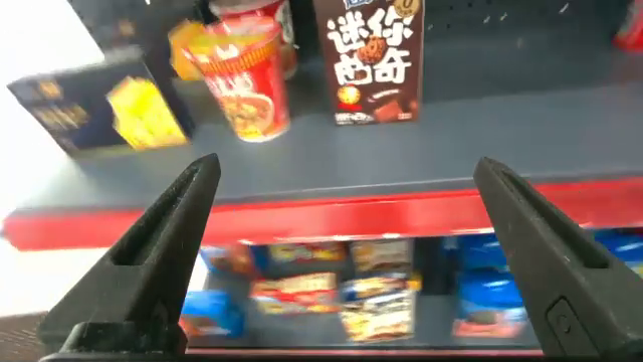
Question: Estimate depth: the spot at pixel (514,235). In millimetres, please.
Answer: It's roughly 94 mm from the lens.

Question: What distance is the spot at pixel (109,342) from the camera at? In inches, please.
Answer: Somewhere near 2.4 in.

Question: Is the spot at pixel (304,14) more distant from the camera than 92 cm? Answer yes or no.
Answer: No

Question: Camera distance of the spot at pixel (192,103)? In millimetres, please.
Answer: The spot at pixel (192,103) sits about 397 mm away.

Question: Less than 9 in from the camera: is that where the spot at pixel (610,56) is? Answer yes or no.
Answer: No

